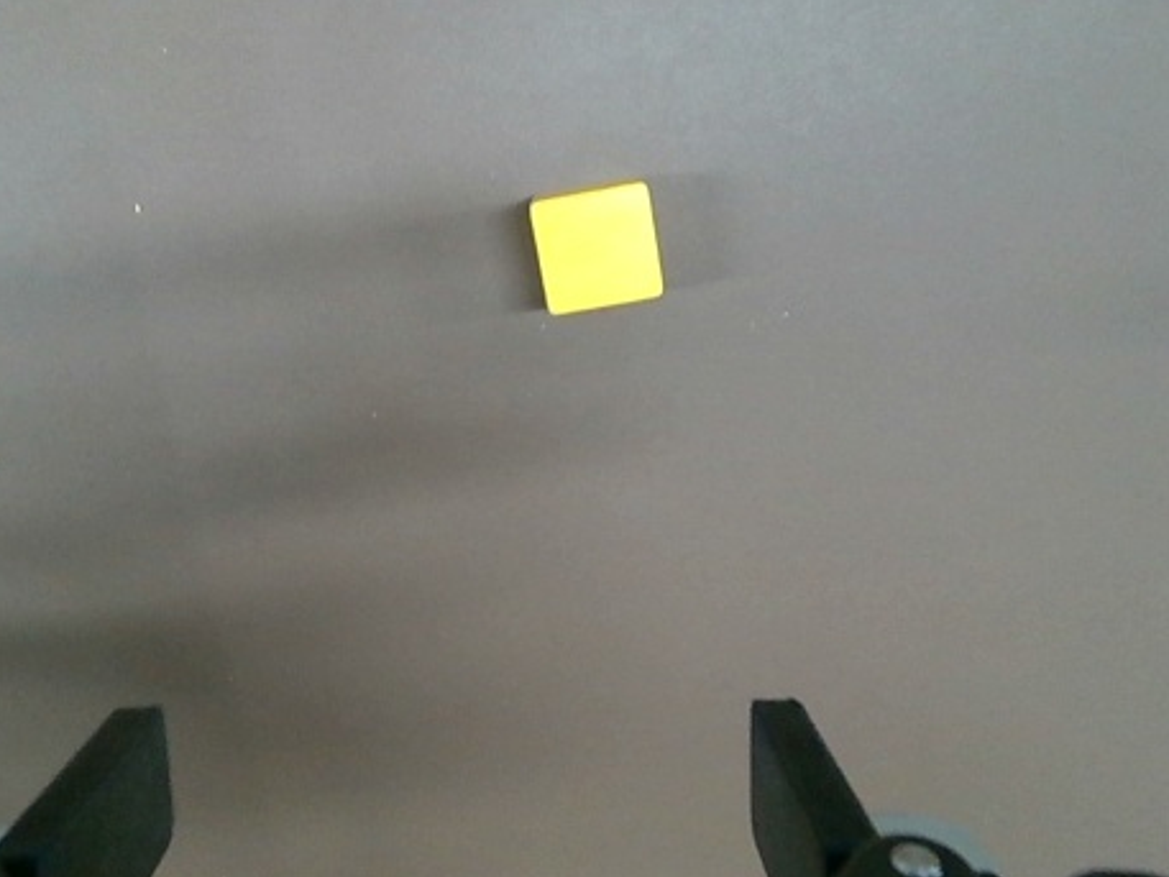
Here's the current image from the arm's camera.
The width of the yellow block is 0.050 m.
The depth at the yellow block is 0.420 m.
